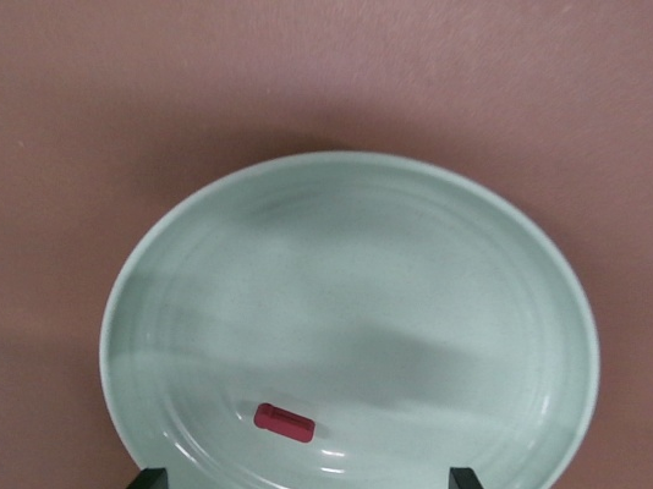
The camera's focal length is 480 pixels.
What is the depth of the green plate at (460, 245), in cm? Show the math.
Physical size ≈ 19.2 cm
Edge pixels: (99, 360), (598, 360)
Apparent size = 598 - 99 = 499 px
Depth = focal length · physical size / apparent size = 480 · 19.2 / 499 = 18.5 cm
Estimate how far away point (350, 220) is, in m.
0.183
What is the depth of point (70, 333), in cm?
21.4
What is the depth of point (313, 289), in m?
0.197
